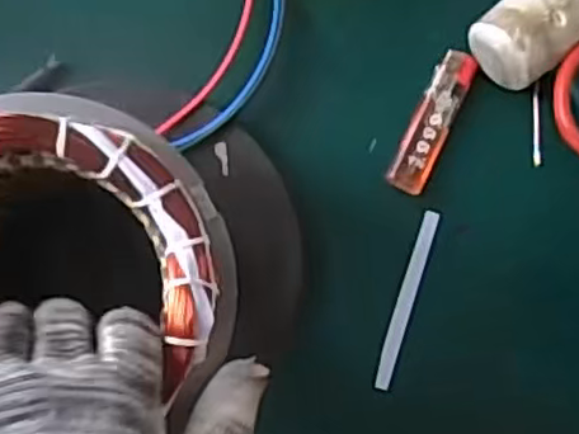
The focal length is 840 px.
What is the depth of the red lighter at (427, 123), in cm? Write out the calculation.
Edge pixels: (464, 52), (400, 192)
Physical size: about 9.0 cm
Apparent size = sqrt((464 - 400)^2 + (192 - 52)^2) = 154 px
Distance from the camera = focal length * physical size / apparent size = 840 * 9.0 / 154 = 49.1 cm
